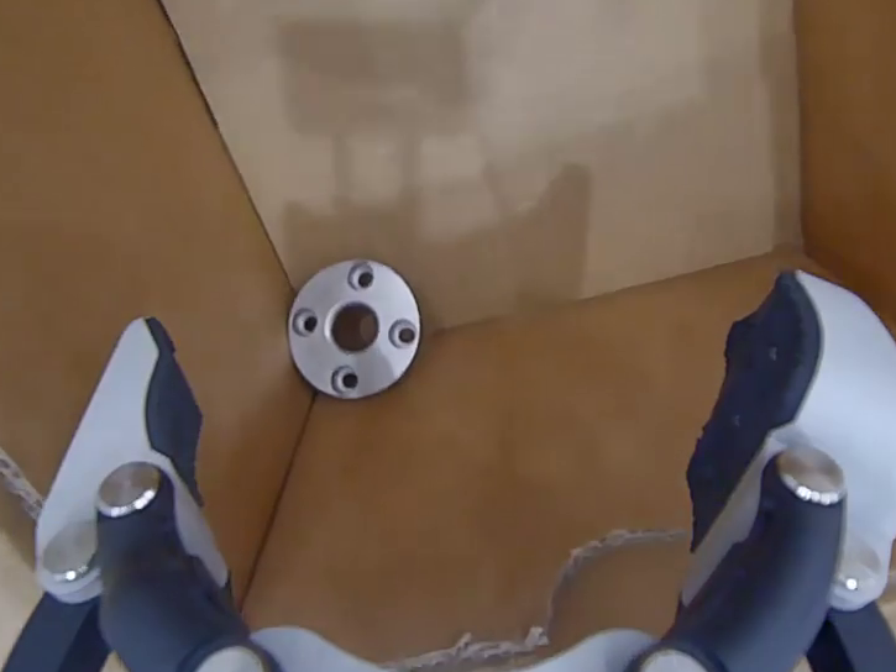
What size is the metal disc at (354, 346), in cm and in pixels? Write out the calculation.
Actual size ≈ 5.7 cm
Edges: (354, 261), (354, 398)
Apparent size = 398 - 261 = 137 px
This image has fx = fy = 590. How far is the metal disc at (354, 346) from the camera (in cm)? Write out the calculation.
Depth = focal length · actual size / apparent size = 590 · 5.7 / 137 = 24.5 cm
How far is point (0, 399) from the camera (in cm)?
11.5
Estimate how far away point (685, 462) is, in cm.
17.4
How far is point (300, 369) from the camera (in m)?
0.244
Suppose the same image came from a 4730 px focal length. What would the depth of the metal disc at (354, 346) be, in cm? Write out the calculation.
Depth = focal length · actual size / apparent size = 4730 · 5.7 / 137 = 196.8 cm
